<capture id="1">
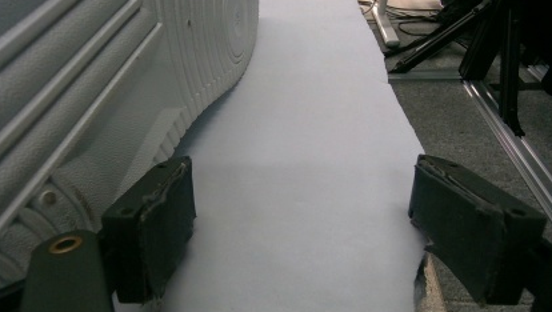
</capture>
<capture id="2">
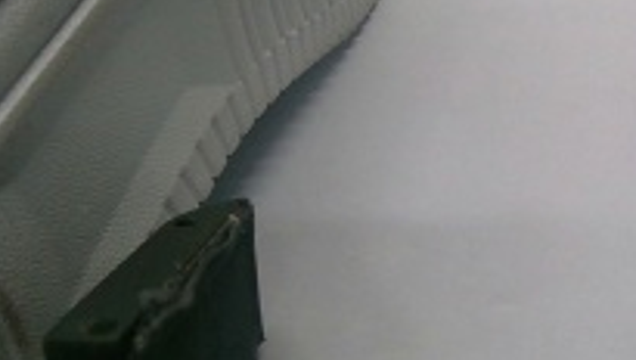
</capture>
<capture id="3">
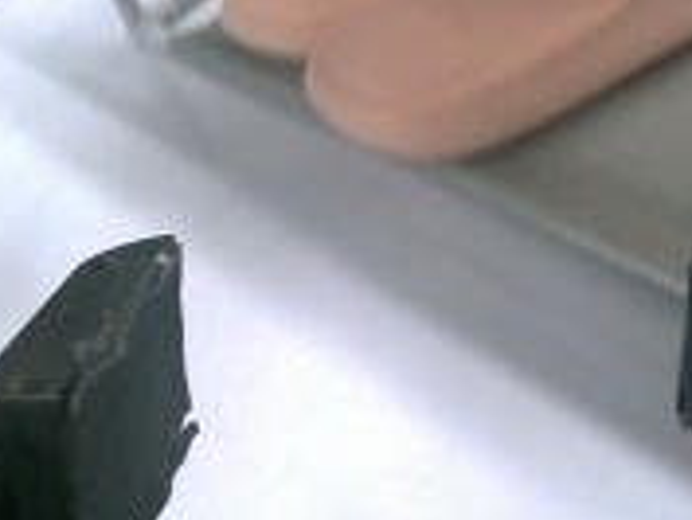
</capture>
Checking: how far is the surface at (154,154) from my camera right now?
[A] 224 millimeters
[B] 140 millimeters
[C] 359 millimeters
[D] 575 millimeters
C
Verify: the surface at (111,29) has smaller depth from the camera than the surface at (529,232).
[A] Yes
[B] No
B
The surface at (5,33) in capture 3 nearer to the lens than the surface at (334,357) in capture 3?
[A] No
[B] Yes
A
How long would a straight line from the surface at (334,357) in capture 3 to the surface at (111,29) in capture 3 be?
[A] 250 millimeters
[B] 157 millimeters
A
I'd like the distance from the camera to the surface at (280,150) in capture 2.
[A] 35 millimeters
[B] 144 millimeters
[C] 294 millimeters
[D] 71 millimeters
B
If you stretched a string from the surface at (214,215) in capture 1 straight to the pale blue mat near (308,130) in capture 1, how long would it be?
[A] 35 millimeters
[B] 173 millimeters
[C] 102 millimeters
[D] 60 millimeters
D
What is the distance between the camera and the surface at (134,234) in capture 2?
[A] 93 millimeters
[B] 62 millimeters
A
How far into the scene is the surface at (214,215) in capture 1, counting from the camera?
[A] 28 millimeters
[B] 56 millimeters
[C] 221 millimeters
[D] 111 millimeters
D
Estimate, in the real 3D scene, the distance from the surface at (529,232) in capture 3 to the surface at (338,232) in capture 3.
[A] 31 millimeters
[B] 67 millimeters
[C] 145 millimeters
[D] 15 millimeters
B
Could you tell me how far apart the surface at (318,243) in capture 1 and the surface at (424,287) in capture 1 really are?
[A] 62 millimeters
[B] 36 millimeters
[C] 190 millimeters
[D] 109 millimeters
B
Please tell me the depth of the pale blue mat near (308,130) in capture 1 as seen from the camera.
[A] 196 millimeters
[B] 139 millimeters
B
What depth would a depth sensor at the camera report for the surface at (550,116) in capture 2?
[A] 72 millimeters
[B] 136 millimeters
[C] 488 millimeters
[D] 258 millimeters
B
